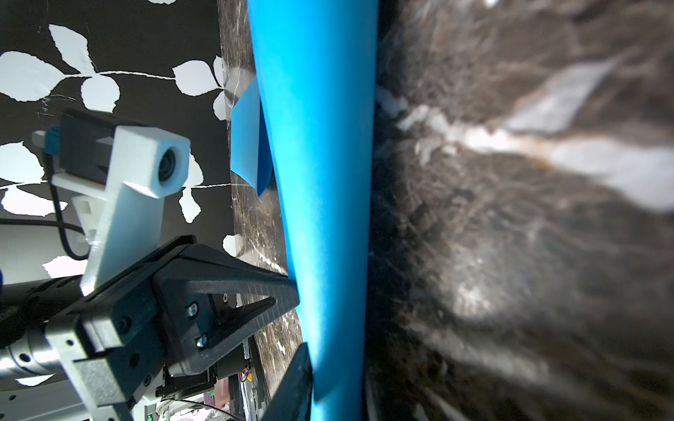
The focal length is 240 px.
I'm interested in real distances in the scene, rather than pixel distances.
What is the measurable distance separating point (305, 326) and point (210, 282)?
2.73 inches

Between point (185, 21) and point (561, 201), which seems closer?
point (561, 201)

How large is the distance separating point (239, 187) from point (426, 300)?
420 millimetres

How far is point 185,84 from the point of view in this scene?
560 millimetres

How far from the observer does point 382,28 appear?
2.93 inches

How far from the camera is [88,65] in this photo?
48.4cm

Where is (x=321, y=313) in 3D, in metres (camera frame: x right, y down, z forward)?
(-0.004, 0.028, 0.074)

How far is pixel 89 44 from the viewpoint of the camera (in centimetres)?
47.7

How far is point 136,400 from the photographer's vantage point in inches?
4.55

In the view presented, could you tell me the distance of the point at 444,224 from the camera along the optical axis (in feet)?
0.199

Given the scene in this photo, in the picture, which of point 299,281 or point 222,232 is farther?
point 222,232

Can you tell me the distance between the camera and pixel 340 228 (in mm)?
68

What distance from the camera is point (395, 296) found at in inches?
3.14

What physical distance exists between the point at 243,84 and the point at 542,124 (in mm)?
344

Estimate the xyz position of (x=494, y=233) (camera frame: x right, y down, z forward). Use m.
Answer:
(0.034, 0.004, 0.050)

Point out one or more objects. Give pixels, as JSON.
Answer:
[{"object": "paper", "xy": [321, 181]}]

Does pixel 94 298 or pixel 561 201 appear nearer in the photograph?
pixel 561 201

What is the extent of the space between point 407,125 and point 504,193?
0.032 m
